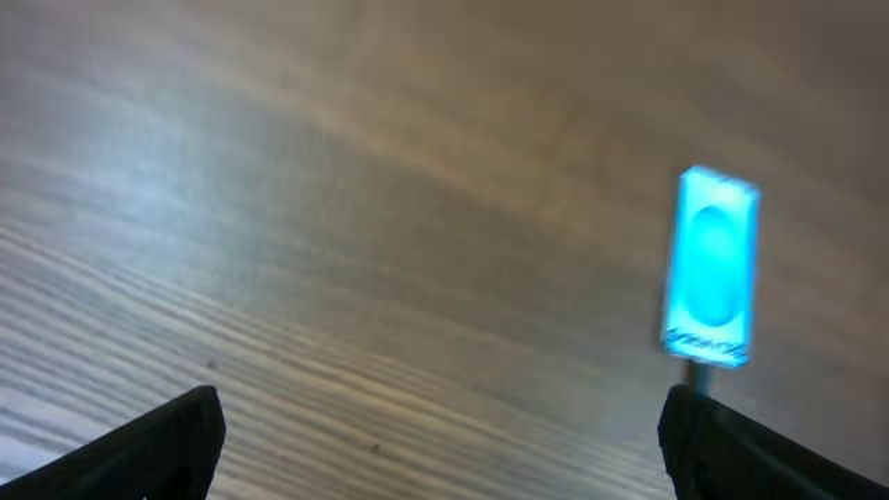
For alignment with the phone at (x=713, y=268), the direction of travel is right.
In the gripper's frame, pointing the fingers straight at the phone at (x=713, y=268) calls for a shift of 203 millimeters to the right and 89 millimeters down.
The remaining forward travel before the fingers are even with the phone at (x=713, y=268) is 229 millimeters.
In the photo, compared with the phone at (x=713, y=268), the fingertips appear lower.
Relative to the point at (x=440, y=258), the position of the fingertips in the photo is lower.
